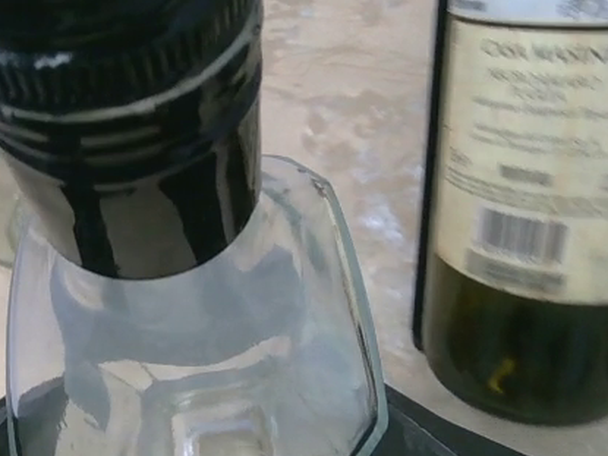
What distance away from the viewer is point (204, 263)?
0.086 metres

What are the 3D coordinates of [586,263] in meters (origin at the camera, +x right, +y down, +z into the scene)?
(0.079, 0.010, 0.194)

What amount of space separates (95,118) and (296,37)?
1.095 ft

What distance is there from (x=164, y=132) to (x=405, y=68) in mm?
302

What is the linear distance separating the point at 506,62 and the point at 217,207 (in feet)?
0.424

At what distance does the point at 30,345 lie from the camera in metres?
0.098

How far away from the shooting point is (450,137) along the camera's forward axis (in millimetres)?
207

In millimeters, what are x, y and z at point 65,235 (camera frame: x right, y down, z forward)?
(-31, 1, 78)

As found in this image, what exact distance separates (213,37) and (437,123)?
0.168 meters

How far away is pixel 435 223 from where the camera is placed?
22.7 cm

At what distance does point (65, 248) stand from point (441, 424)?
0.066 metres

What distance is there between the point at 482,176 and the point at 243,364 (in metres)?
0.123

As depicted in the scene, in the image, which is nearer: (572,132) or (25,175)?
(25,175)

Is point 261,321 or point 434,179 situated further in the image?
point 434,179

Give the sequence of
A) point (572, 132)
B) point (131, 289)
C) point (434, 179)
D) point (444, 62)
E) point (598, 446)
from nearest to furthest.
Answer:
point (131, 289) → point (572, 132) → point (444, 62) → point (434, 179) → point (598, 446)

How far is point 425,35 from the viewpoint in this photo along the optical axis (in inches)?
13.92

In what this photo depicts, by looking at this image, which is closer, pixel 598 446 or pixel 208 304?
pixel 208 304

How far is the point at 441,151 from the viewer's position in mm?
215

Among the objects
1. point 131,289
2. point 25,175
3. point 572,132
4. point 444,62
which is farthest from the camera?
point 444,62

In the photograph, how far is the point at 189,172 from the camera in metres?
0.071

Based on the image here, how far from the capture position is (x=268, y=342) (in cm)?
10.0

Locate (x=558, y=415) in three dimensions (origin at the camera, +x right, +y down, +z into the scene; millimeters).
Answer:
(83, 62, 223)

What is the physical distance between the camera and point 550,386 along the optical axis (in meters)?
0.217
